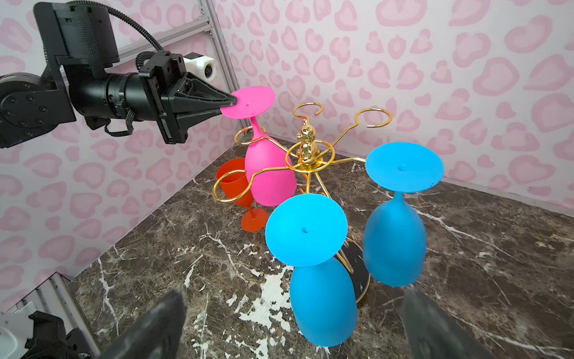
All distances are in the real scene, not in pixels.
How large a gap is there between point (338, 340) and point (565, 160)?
581 millimetres

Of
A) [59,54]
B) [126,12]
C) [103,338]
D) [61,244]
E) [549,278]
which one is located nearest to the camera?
[59,54]

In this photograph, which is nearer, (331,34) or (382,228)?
(382,228)

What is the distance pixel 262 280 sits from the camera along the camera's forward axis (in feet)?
1.740

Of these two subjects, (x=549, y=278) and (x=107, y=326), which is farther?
(x=107, y=326)

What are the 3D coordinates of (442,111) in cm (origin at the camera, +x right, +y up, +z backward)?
(37.1, 15.1, -55.4)

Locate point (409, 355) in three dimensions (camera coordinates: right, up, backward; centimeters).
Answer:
(19.5, -26.1, -39.2)

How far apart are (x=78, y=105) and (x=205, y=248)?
406mm

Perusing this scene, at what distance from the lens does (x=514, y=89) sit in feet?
1.491

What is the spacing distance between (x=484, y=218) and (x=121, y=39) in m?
0.981

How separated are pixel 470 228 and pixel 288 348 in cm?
43.6

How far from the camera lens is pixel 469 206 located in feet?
1.803

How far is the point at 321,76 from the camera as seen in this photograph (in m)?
0.689

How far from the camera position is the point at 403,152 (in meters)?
0.264

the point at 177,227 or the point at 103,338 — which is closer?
the point at 103,338

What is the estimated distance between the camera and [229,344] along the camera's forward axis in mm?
459

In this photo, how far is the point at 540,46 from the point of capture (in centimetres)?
40.1

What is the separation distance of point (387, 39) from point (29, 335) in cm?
83.2

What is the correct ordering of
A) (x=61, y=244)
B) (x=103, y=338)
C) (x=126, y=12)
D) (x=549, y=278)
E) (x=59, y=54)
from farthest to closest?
(x=61, y=244) > (x=126, y=12) > (x=103, y=338) > (x=549, y=278) > (x=59, y=54)

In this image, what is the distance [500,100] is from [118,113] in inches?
26.94

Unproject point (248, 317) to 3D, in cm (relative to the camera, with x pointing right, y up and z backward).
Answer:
(-7.5, -25.1, -48.5)

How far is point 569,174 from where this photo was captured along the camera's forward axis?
48.2 cm

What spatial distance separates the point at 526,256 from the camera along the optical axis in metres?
0.453
